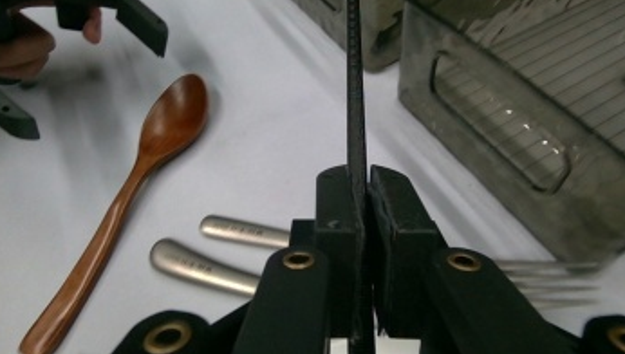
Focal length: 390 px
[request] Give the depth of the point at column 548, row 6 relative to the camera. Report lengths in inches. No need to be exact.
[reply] About 11 inches from the camera.
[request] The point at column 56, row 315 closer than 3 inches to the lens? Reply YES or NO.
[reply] NO.
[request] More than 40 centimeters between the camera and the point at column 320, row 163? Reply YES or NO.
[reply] NO.
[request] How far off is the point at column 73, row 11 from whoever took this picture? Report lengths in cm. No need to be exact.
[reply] Estimated at 25 centimeters.
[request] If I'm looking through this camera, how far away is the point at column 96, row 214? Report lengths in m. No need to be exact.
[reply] Maybe 0.24 meters.
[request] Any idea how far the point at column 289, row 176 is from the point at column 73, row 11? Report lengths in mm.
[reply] Somewhere around 173 millimeters.
